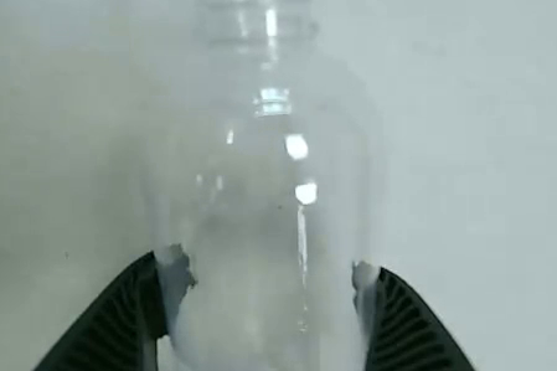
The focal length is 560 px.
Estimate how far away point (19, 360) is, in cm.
13.7
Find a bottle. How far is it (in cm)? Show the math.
Location: (261, 176)
Edges: (154, 235), (370, 227)
Span in pixels = √((370 - 154)² + (235 - 227)²) = 216 px
Real span ≈ 5.3 cm
Distance from the camera = focal length · real span / span in pixels = 560 · 5.3 / 216 = 13.7 cm
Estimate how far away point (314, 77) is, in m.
0.127
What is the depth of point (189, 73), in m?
0.123
